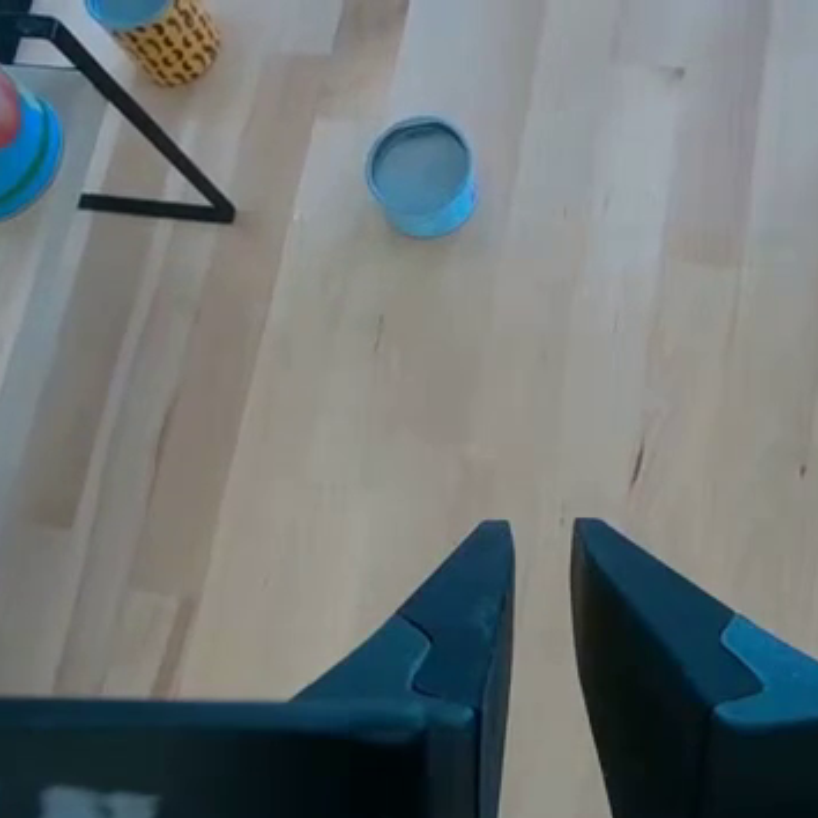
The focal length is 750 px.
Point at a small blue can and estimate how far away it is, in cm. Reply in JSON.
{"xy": [421, 179], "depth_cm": 45.0}
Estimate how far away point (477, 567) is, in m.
0.09
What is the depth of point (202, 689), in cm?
43.3
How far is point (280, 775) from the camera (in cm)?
3.6
